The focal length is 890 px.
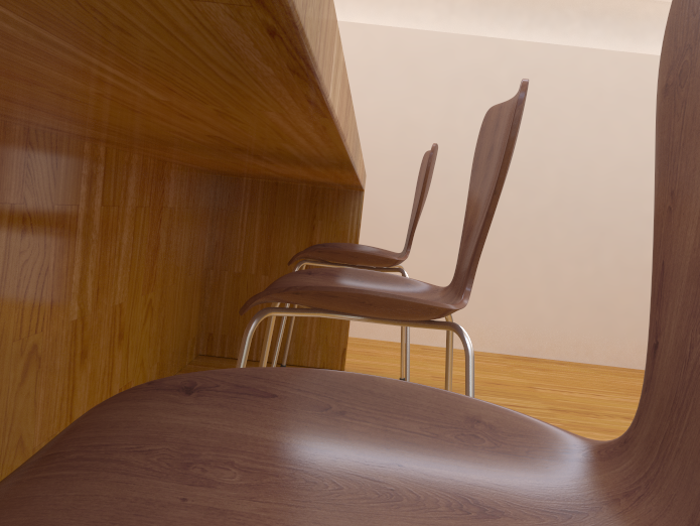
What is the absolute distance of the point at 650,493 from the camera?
38cm

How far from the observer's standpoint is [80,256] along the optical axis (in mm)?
1513

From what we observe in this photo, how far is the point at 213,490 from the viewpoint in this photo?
0.40 meters

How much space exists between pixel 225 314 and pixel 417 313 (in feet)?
5.43

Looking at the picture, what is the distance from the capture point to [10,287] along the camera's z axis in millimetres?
1231

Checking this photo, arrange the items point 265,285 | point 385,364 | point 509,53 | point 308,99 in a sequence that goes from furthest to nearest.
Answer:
point 509,53, point 385,364, point 265,285, point 308,99

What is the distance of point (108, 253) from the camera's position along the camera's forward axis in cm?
167

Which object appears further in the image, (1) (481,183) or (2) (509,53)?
(2) (509,53)

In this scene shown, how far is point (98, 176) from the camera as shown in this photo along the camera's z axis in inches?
61.6

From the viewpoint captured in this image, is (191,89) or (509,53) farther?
(509,53)

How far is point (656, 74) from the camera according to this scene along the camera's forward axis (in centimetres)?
342

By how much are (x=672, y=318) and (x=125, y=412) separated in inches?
11.2

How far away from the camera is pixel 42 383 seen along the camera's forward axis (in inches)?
55.0

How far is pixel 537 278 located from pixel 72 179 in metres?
2.36

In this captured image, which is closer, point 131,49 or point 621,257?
point 131,49

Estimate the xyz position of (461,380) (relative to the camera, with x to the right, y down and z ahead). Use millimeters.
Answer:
(353, 370, 2811)

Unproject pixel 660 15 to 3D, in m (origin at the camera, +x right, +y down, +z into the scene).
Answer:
(1.25, -1.00, 3.62)

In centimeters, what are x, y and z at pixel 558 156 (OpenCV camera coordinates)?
(80, -41, 345)

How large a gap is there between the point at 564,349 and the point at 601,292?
263mm

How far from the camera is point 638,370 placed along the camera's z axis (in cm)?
346

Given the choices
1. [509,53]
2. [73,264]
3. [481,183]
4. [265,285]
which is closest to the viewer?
[481,183]

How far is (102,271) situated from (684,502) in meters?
1.43

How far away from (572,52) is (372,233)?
103 cm
